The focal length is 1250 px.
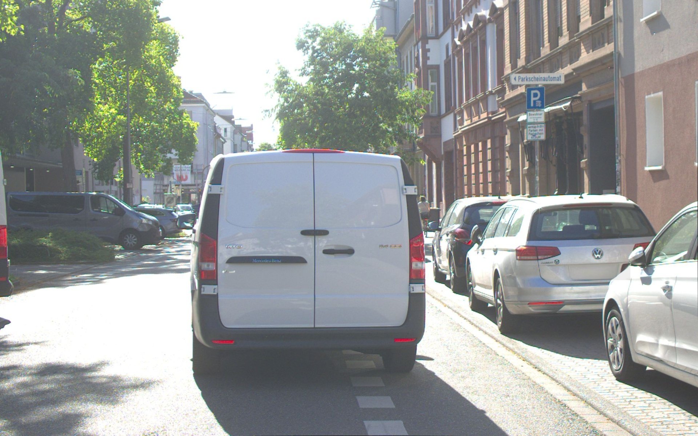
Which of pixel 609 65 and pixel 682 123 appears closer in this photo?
pixel 682 123

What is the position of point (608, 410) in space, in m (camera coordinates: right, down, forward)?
(1.89, 1.41, 8.98)

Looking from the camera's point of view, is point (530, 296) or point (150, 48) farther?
point (150, 48)

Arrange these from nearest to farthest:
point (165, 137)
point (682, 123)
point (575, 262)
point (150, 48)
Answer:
point (575, 262) < point (682, 123) < point (150, 48) < point (165, 137)

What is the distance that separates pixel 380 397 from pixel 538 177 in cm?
2684

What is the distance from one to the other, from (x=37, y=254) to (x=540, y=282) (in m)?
21.5

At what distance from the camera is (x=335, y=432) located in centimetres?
802

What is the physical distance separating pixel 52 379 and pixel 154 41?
3667 centimetres

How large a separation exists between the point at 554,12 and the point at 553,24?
1.08ft

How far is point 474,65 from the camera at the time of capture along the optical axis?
164 feet

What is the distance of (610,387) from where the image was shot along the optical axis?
9962 millimetres

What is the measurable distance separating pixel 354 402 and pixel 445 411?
0.83 meters

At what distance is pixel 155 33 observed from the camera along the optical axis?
45.8 m

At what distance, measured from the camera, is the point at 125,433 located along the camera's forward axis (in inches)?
318

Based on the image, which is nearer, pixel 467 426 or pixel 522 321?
pixel 467 426

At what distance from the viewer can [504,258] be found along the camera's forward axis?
45.7 feet

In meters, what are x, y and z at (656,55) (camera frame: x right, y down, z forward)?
(5.88, -2.99, 23.60)

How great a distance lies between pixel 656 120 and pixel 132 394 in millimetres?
16316

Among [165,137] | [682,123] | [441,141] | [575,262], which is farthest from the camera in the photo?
[165,137]

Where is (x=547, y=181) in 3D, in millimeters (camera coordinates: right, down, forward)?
(5676, -906, 35274)

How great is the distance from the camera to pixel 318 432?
8024 mm

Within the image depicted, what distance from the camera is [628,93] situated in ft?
82.2

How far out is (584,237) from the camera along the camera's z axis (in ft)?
41.6
